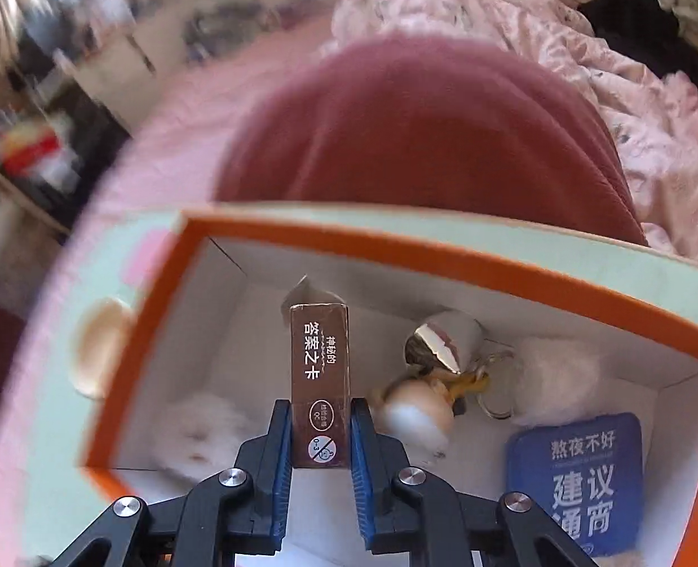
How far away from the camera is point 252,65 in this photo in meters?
0.865

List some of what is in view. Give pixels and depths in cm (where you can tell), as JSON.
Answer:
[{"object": "white fluffy toy", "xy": [202, 434], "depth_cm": 14.5}, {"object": "orange box", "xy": [489, 271], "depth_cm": 11.1}, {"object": "figurine keychain", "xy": [422, 406], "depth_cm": 11.7}, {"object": "brown card box", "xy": [320, 367], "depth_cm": 11.5}, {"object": "pink bed", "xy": [470, 15]}]

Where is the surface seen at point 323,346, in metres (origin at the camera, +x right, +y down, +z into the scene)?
(-0.008, 0.022, 0.117)

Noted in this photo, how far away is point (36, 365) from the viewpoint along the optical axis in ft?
1.732

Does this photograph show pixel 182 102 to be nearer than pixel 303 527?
No

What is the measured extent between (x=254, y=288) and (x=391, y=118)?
130 millimetres

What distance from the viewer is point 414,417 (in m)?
0.115

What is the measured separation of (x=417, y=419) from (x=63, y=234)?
1.977 m

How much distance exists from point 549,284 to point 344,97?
172mm

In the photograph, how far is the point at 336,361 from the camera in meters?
0.116

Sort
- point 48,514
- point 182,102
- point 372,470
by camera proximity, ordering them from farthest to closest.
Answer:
point 182,102 → point 48,514 → point 372,470

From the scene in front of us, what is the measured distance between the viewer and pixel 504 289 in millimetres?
115

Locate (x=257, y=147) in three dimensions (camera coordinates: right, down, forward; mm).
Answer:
(-63, -98, 228)

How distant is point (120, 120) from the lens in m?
1.110

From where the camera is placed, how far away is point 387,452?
0.277ft

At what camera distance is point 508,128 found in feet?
0.579

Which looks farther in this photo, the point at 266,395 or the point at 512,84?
the point at 512,84

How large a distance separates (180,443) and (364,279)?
119mm
